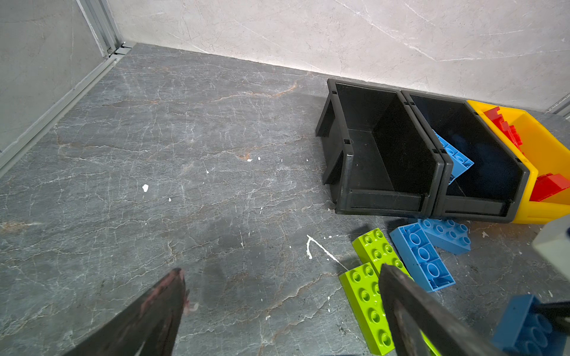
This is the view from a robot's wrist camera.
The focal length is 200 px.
Prompt: Of the surface at (210, 43) and the surface at (446, 300), which has the smaller depth?
(a) the surface at (446, 300)
(b) the surface at (210, 43)
Response: a

Prompt: From where this photo was taken, how far away is the surface at (228, 236)?
(a) 2.9 inches
(b) 5.1 inches
(c) 8.8 inches
(d) 1.7 inches
Response: c

Prompt: Tell me how far into the scene the surface at (421, 71) sits, measured from the camera.
(a) 30.7 inches
(b) 47.3 inches
(c) 19.9 inches
Response: c

Prompt: How far does the camera sit from the surface at (238, 157)?
(a) 19.6 inches
(b) 11.4 inches
(c) 6.6 inches
Response: b

Prompt: Distance of the surface at (201, 133) from the lens?
(a) 12.0 inches
(b) 17.8 inches
Response: a

